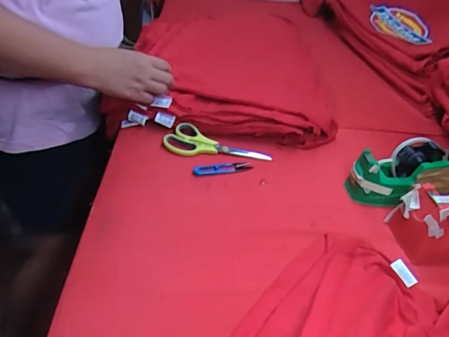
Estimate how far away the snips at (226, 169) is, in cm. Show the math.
Edge pixels: (192, 171), (252, 166)
Real size ≈ 10.2 cm
Apparent size = √((252 − 192)² + (171 − 166)²) = 60 px
Focal length ≈ 400 px
Depth = focal length × real size ÷ apparent size = 400 × 10.2 ÷ 60 = 68.0 cm
